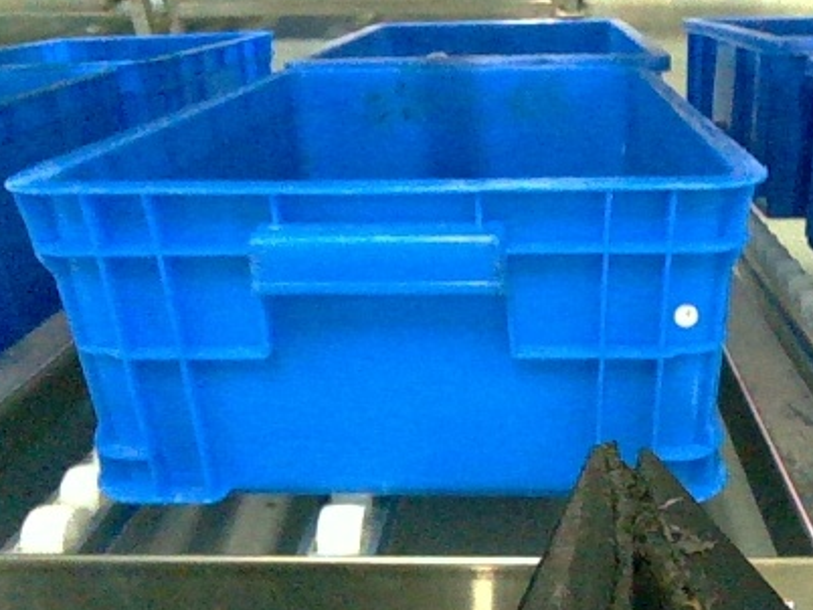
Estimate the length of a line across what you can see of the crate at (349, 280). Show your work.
Actual span ≈ 28.7 cm
Opposite edges: (58, 284), (728, 276)
Span in pixels = √((728 − 58)² + (284 − 276)²) = 670 px
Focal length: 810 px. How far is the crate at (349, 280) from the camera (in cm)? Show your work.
Depth = focal length × actual span / span in pixels = 810 × 28.7 / 670 = 34.7 cm
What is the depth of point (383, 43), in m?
1.036
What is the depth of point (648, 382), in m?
0.350
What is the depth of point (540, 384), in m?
0.353
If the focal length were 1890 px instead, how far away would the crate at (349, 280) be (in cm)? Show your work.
Depth = focal length × actual span / span in pixels = 1890 × 28.7 / 670 = 81.0 cm
